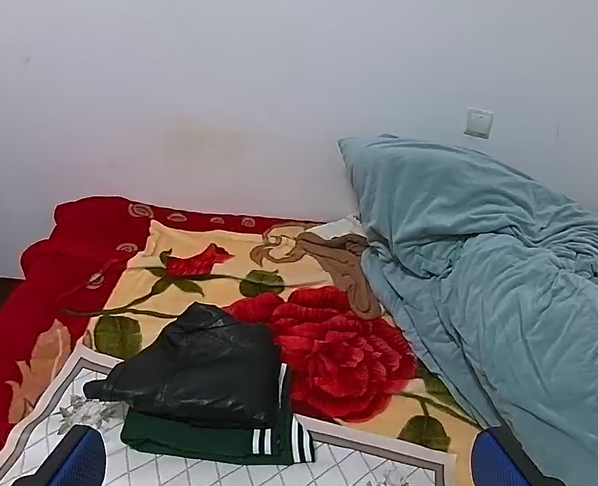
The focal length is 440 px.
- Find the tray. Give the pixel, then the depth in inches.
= No tray visible.
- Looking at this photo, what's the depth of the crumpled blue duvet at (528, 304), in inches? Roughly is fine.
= 32
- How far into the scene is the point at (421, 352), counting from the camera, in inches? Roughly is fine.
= 40
